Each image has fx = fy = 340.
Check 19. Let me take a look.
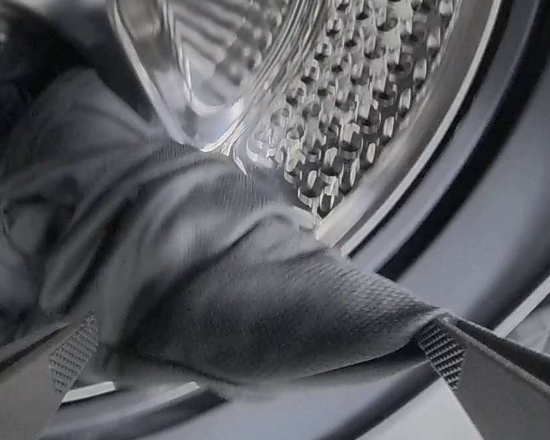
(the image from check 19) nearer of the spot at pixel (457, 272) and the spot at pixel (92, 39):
the spot at pixel (457, 272)
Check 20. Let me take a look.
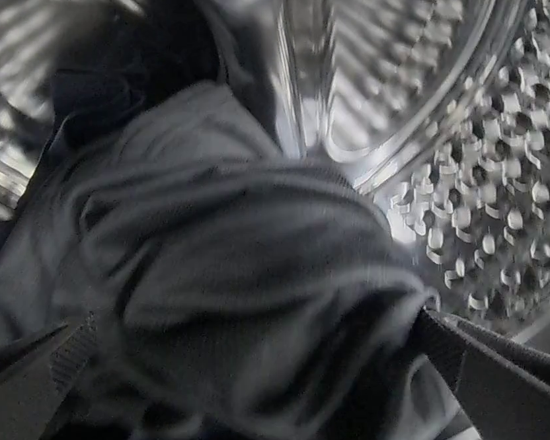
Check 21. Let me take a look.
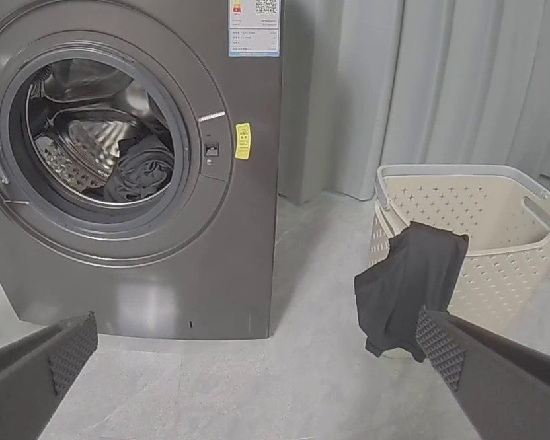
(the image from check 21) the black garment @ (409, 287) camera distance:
534 mm
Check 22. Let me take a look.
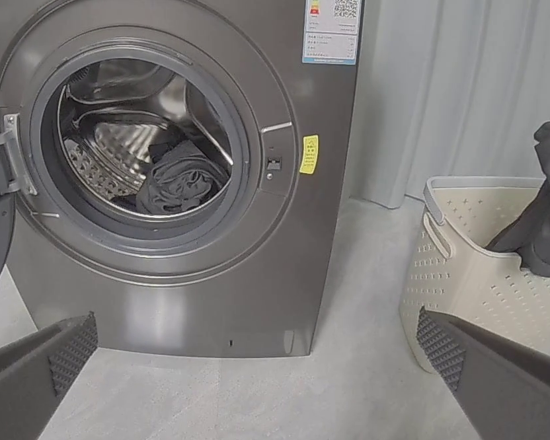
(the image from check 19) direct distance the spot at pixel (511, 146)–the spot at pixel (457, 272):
61 mm
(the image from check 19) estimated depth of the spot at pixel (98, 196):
151 mm
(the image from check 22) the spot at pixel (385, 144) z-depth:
1102 mm
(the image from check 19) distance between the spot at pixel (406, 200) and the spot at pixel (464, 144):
38 mm
